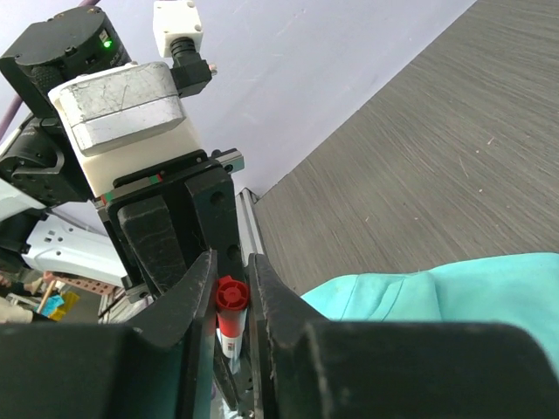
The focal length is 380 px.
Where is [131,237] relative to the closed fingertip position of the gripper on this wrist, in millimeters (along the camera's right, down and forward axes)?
(-49, -7, 20)

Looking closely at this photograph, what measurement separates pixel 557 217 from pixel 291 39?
452 mm

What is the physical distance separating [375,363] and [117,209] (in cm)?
16.1

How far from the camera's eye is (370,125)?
622mm

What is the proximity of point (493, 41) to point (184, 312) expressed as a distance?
0.600 metres

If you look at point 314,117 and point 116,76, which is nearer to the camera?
point 116,76

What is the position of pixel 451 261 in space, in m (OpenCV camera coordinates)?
(0.176, 0.054, 0.409)

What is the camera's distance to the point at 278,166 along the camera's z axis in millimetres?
765

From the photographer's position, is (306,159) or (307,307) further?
(306,159)

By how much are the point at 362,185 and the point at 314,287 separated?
164 mm

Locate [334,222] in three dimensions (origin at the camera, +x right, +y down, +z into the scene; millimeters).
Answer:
(77, 19, 561)

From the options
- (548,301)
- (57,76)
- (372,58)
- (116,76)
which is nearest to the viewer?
(116,76)

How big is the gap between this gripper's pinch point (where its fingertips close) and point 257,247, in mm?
506

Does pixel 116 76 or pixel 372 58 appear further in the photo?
pixel 372 58

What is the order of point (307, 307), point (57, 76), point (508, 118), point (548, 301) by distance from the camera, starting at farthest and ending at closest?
point (508, 118) > point (548, 301) > point (57, 76) > point (307, 307)

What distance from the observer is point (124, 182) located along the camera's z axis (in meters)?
0.176

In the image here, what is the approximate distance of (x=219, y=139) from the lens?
27.68 inches

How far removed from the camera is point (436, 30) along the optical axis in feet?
2.209

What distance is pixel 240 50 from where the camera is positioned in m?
0.619

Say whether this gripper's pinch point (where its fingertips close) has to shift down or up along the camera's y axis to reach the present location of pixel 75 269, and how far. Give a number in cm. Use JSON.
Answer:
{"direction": "down", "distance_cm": 5.3}

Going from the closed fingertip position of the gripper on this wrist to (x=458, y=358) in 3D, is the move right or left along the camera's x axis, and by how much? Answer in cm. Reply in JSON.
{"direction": "right", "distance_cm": 3.4}

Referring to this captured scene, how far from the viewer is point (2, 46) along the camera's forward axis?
1.756 feet

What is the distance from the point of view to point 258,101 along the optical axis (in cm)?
67.7

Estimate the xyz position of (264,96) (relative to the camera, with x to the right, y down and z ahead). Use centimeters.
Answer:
(-2.9, -20.1, 67.3)

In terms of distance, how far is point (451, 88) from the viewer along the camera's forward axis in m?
0.542

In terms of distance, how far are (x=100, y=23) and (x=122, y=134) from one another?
101 millimetres

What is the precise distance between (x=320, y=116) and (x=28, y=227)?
0.519 m
